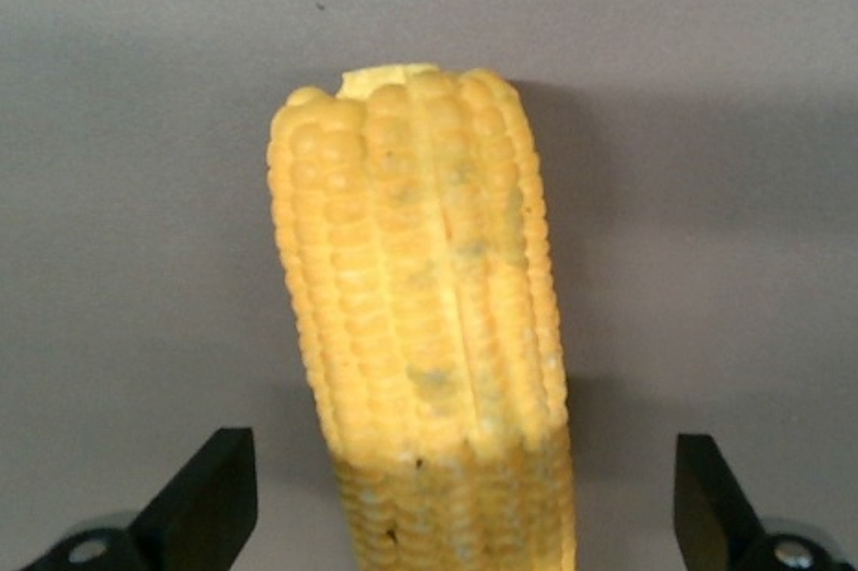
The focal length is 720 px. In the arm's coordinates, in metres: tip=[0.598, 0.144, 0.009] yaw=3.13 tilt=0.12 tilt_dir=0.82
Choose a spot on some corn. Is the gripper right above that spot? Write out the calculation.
Corn: at (422, 335)
Going straight down, the gripper lands at: (471, 449)
Error right in the image ≈ -0.002 m
Error up in the image ≈ 0.043 m
Image right, in the arm's axes = (cos(yaw), sin(yaw)) = (cos(3.13), sin(3.13)) = (-1.000, 0.012)
Image up, in the arm's axes = (-sin(yaw), cos(yaw)) = (-0.012, -1.000)
Move = error right * image right + error up * image up = -0.002 * (-1.000, 0.012) + 0.043 * (-0.012, -1.000) = (0.001, -0.043) m
New position = tip + move = (0.598, 0.144) + (0.001, -0.043) = (0.599, 0.101) m
Length of the move = sqrt(0.001^2 + (-0.043)^2) = 0.043 m
Lined up (within 0.02 m)? 0.043 >= 0.02, so no
